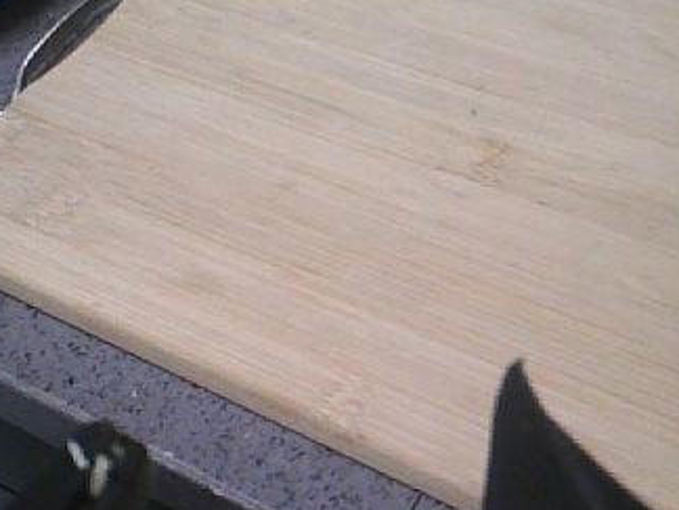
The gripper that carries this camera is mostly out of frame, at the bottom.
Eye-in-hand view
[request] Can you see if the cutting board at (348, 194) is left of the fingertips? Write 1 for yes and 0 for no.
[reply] 0
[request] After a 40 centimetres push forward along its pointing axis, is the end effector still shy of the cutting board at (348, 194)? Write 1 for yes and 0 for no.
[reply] 0
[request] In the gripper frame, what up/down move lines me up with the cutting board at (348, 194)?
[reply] down 5.5 centimetres
